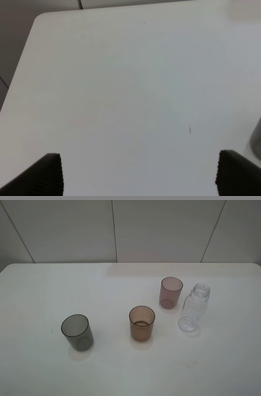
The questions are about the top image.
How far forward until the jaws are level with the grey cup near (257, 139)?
16.5 centimeters

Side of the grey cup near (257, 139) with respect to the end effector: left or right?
right

